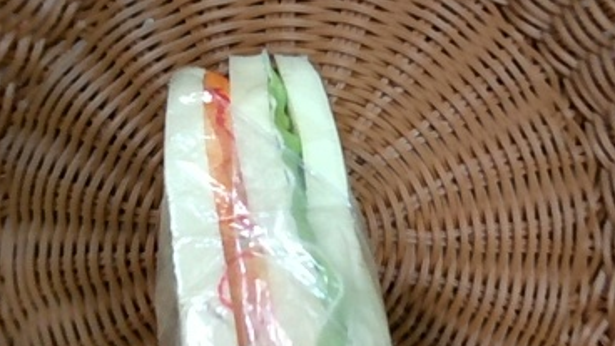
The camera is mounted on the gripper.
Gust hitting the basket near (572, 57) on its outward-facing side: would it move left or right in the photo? left
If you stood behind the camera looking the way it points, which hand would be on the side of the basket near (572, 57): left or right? right
